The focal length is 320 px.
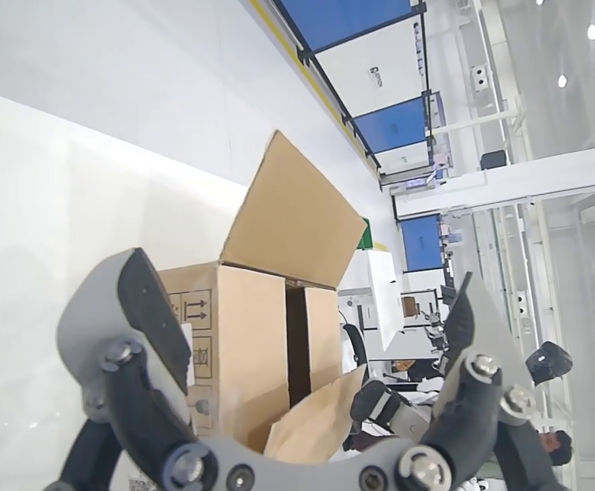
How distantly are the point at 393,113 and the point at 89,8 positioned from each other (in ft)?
11.920

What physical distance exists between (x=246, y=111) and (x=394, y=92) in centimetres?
232.7

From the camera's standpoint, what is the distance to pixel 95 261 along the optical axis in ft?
1.086

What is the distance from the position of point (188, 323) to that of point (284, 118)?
2508 mm

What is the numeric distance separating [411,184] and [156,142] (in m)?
5.537

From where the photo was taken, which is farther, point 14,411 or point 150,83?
point 150,83

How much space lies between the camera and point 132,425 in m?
0.062

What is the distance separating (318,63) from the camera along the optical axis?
3101 millimetres

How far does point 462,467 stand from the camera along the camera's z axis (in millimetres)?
58

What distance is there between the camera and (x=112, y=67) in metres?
1.152

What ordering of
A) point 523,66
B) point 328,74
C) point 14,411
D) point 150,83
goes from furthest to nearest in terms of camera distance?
point 523,66, point 328,74, point 150,83, point 14,411

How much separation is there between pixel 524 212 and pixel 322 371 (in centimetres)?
673.6

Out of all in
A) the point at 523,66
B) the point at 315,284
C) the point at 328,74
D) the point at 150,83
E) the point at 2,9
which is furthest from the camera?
the point at 523,66

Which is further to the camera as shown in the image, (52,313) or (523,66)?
(523,66)

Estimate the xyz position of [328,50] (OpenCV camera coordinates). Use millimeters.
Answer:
(286, -1801, 2929)

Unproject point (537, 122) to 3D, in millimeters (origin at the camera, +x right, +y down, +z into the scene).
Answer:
(4063, -2101, 5153)

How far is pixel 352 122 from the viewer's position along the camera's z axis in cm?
417.1

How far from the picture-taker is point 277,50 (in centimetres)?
257.2

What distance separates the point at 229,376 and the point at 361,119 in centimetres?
432.6

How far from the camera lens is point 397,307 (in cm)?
213.8

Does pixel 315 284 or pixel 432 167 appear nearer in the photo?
pixel 315 284

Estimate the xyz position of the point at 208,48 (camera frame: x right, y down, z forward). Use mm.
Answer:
(-485, -1066, 1720)

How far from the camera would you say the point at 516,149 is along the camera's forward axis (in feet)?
17.500
